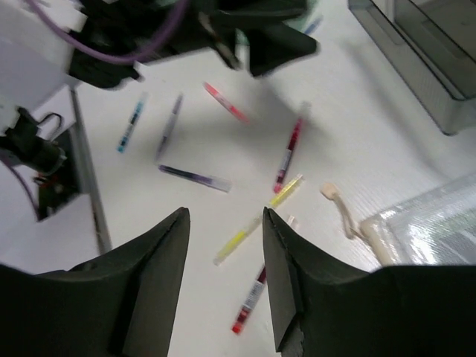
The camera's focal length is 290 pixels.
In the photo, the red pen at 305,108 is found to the right of the gripper.
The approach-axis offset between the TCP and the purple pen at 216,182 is eighteen centimetres.
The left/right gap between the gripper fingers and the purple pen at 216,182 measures three centimetres to the left.
